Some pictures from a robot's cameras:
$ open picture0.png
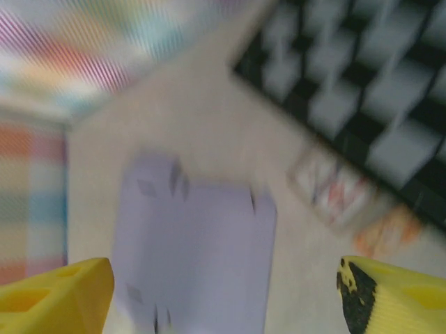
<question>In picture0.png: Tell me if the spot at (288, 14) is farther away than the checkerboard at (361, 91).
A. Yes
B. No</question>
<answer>A. Yes</answer>
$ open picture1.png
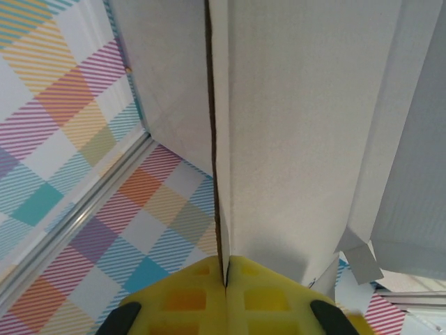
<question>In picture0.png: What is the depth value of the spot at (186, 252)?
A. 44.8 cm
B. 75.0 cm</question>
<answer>A. 44.8 cm</answer>
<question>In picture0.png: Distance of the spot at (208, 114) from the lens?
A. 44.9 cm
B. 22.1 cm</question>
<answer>A. 44.9 cm</answer>
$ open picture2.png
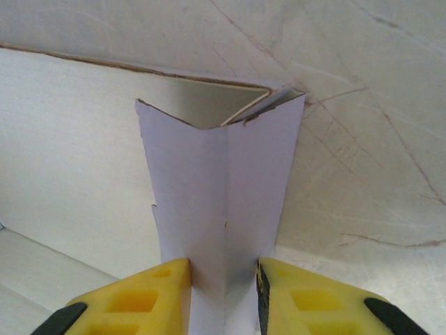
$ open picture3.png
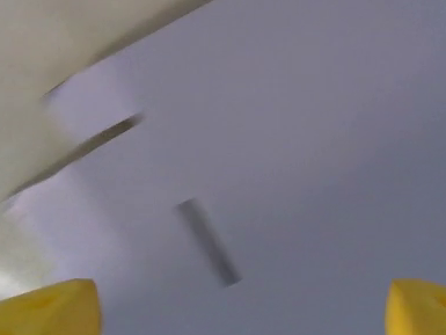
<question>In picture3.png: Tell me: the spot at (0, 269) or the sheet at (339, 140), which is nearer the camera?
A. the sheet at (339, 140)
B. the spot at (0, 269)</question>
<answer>B. the spot at (0, 269)</answer>
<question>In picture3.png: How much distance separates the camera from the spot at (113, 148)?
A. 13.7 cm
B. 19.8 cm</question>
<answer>B. 19.8 cm</answer>
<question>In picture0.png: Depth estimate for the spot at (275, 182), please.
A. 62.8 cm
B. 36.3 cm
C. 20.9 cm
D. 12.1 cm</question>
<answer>B. 36.3 cm</answer>
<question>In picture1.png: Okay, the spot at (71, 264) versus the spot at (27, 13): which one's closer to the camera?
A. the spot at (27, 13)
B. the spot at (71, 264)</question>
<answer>A. the spot at (27, 13)</answer>
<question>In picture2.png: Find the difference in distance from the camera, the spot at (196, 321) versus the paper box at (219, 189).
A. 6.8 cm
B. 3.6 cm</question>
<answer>B. 3.6 cm</answer>
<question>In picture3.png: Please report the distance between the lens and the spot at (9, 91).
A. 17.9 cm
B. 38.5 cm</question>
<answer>A. 17.9 cm</answer>
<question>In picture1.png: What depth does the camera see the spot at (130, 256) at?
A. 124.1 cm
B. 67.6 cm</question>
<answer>B. 67.6 cm</answer>
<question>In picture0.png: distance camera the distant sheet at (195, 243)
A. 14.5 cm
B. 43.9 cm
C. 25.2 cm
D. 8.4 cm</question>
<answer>B. 43.9 cm</answer>
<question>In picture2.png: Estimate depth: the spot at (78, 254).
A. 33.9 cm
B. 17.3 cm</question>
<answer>B. 17.3 cm</answer>
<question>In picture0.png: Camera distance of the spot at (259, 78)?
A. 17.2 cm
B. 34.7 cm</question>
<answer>B. 34.7 cm</answer>
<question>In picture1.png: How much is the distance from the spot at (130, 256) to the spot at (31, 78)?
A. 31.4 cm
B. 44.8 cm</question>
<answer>B. 44.8 cm</answer>
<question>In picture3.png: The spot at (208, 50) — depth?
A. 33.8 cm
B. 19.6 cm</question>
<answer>B. 19.6 cm</answer>
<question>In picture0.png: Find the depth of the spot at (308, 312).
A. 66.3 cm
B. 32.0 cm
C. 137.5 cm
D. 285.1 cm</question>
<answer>B. 32.0 cm</answer>
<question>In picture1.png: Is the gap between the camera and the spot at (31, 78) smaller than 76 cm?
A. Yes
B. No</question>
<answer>A. Yes</answer>
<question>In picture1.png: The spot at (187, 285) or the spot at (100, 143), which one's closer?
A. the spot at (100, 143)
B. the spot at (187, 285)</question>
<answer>B. the spot at (187, 285)</answer>
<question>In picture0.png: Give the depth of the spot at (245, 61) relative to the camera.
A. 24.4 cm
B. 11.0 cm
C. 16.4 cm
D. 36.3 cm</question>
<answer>D. 36.3 cm</answer>
